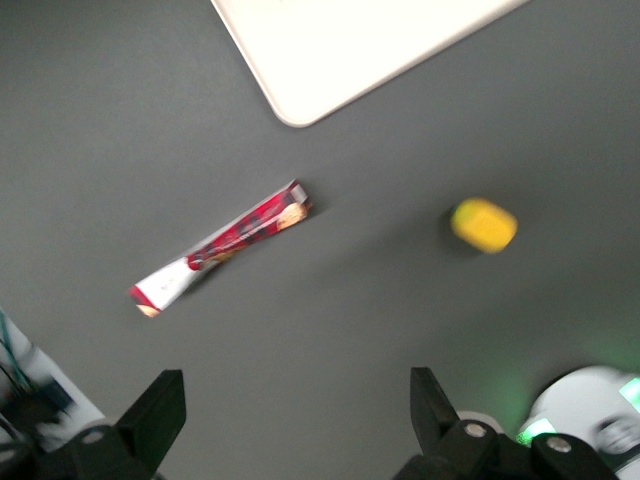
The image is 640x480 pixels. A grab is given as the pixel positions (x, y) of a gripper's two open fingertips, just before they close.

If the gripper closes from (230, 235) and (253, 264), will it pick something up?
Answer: No

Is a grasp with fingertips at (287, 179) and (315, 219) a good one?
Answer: No

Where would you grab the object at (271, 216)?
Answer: [[204, 232], [227, 262]]

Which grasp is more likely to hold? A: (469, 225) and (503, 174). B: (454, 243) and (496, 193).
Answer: B

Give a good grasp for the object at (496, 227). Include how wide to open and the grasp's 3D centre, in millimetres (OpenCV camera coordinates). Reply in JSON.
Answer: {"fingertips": [[463, 242], [495, 200]], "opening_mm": 67, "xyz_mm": [206, -30, 510]}

